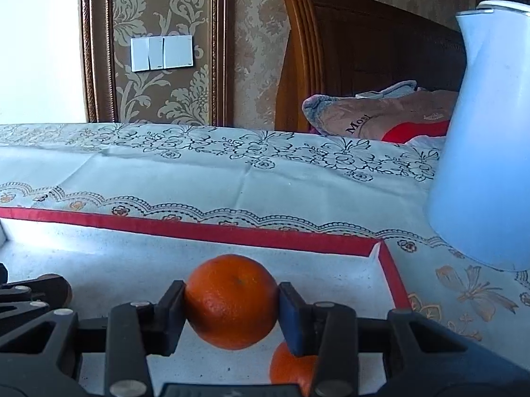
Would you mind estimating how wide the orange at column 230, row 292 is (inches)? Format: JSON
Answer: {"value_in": 1.3}
